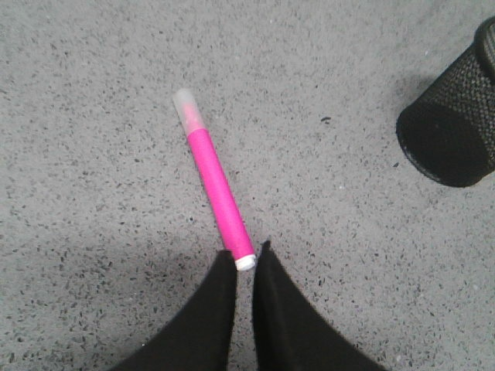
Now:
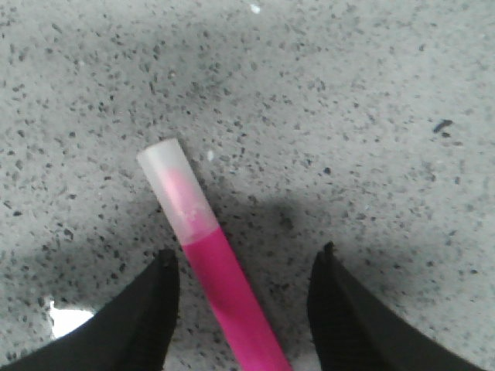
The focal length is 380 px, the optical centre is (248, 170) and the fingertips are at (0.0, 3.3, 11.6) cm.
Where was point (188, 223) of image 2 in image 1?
[193, 122]
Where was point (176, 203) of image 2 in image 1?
[189, 114]
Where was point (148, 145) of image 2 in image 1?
[178, 89]
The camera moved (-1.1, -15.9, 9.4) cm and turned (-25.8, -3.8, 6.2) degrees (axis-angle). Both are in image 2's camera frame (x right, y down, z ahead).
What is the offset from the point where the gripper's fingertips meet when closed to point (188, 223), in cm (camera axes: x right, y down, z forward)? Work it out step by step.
In image 1: (193, 122)
Lens distortion: small
Corrected for the turn = (193, 122) rotated by (25.8, 3.8, -6.2) degrees = (195, -68)
Parallax in y = -68 - 223 = -291 px
Pixels from centre = -68 - 170 = -238 px
Depth = (focal length * move down - pixels from centre * move ahead) / parallax = (380 * (-15.9) - (-238) * 9.4) / (-291) = (-6042 - (-2237.2)) / (-291) = -3804.8 / (-291) = 13.1 cm
Right of the camera = (x - centre x) * depth / focal length = (188 - 248) * 13.1 / 380 = -2.1 cm
Down from the camera = (y - centre y) * depth / focal length = (223 - 170) * 13.1 / 380 = 1.8 cm
From the fingertips = (right, down, depth) - fingertips = (-2.1, 1.8, 13.1) - (0.0, 3.3, 11.6) = (-2.1, -1.5, 1.5) cm
Between the fingers? no
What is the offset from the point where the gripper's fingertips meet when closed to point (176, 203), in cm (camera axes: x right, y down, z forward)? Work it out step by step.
In image 1: (189, 114)
Lens distortion: small
Corrected for the turn = (189, 114) rotated by (25.8, 3.8, -6.2) degrees = (189, -79)
Parallax in y = -79 - 203 = -282 px
Pixels from centre = -79 - 170 = -249 px
Depth = (focal length * move down - pixels from centre * move ahead) / parallax = (380 * (-15.9) - (-249) * 9.4) / (-282) = (-6042 - (-2340.6)) / (-282) = -3701.4 / (-282) = 13.1 cm
Right of the camera = (x - centre x) * depth / focal length = (176 - 248) * 13.1 / 380 = -2.5 cm
Down from the camera = (y - centre y) * depth / focal length = (203 - 170) * 13.1 / 380 = 1.1 cm
From the fingertips = (right, down, depth) - fingertips = (-2.5, 1.1, 13.1) - (0.0, 3.3, 11.6) = (-2.5, -2.2, 1.5) cm
Between the fingers? no
